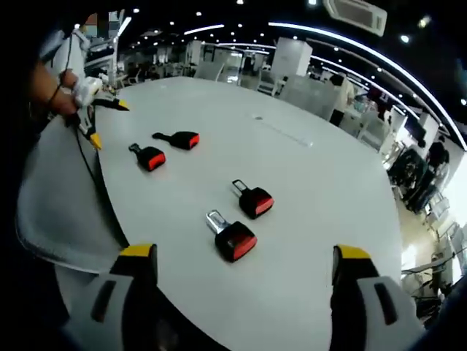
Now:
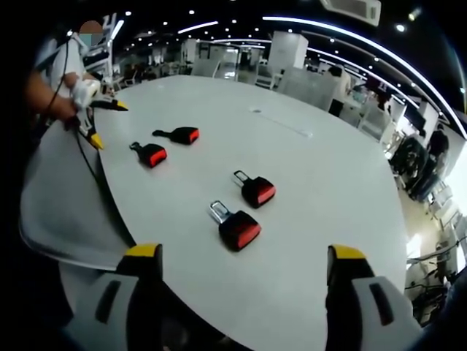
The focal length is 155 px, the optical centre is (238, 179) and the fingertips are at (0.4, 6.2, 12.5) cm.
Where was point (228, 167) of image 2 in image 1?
[227, 176]
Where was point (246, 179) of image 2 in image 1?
[245, 189]
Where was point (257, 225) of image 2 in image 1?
[253, 237]
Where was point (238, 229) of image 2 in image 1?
[235, 241]
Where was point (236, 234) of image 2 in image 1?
[232, 245]
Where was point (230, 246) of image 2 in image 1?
[226, 256]
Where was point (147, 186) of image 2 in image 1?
[144, 191]
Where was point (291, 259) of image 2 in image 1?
[286, 271]
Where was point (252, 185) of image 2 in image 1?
[250, 195]
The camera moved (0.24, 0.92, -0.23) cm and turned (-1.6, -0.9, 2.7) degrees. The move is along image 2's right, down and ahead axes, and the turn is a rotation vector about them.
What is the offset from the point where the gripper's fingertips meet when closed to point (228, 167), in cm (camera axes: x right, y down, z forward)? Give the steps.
In image 1: (227, 176)
Lens distortion: small
Corrected for the turn = (227, 176) rotated by (1.6, 0.9, -2.7) degrees = (229, 172)
Disparity in y = 172 - 167 = 5 px, too small to triangulate
Estimated depth ≈ 33.7 cm
Right of the camera = (x - centre x) * depth / focal length = (228 - 238) * 33.7 / 155 = -2.2 cm
Down from the camera = (y - centre y) * depth / focal length = (167 - 179) * 33.7 / 155 = -2.6 cm
From the fingertips = (right, down, depth) - fingertips = (-2.2, -2.6, 33.7) - (0.4, 6.2, 12.5) = (-2.6, -8.8, 21.2) cm
Between the fingers? no
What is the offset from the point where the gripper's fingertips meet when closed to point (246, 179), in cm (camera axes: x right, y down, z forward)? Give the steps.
In image 1: (245, 189)
Lens distortion: small
Corrected for the turn = (245, 189) rotated by (1.6, 0.9, -2.7) degrees = (248, 184)
Disparity in y = 184 - 179 = 5 px, too small to triangulate
Estimated depth ≈ 30.0 cm
Right of the camera = (x - centre x) * depth / focal length = (246 - 238) * 30.0 / 155 = 1.5 cm
Down from the camera = (y - centre y) * depth / focal length = (179 - 179) * 30.0 / 155 = 0.0 cm
From the fingertips = (right, down, depth) - fingertips = (1.5, 0.0, 30.0) - (0.4, 6.2, 12.5) = (1.1, -6.2, 17.5) cm
Between the fingers? no
